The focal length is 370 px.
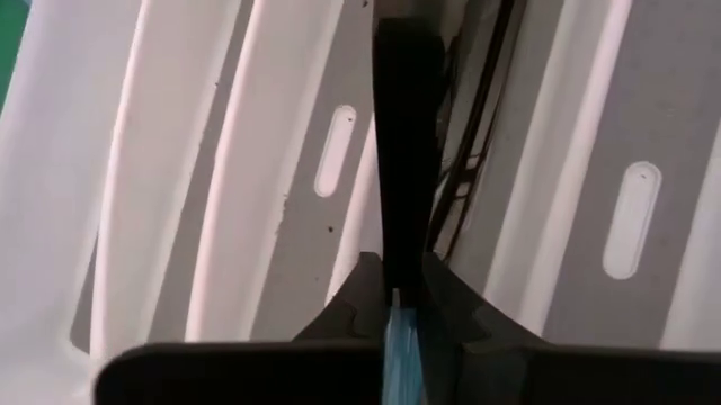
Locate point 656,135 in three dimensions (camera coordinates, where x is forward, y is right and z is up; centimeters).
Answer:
(12.3, 10.0, 2.4)

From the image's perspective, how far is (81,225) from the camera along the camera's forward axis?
0.663 feet

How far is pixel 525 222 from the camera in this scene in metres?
0.133

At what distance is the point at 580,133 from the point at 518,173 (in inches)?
1.04

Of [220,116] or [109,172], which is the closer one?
[109,172]

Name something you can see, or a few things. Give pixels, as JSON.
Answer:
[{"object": "dark blade", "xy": [403, 135]}, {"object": "teal handle", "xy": [397, 338]}]

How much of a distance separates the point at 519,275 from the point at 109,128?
223mm

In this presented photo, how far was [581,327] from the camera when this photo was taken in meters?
0.126

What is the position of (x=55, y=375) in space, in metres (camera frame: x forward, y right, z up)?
(0.188, -0.160, -0.089)

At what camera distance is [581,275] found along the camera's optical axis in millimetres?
127

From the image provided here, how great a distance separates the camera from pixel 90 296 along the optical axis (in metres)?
0.206

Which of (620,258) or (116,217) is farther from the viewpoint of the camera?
(116,217)

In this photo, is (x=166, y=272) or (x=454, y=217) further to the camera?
(x=166, y=272)

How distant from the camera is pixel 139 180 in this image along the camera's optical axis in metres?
0.175

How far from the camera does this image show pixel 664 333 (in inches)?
4.70

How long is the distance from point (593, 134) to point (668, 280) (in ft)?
0.180

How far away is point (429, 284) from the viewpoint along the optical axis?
0.082m

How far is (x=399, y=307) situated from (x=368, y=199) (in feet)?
0.216
